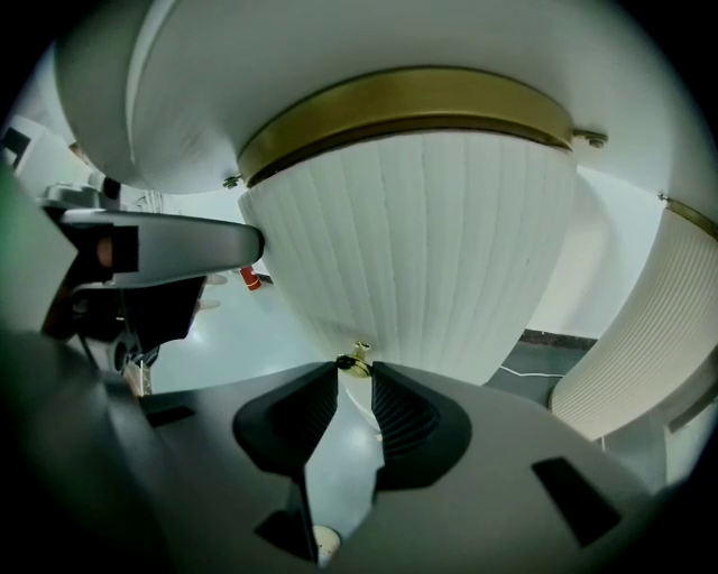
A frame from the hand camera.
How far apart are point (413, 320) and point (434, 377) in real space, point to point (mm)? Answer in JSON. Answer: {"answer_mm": 34}
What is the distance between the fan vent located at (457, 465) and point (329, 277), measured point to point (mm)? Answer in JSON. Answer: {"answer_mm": null}
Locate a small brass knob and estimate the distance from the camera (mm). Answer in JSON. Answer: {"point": [358, 363], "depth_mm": 107}
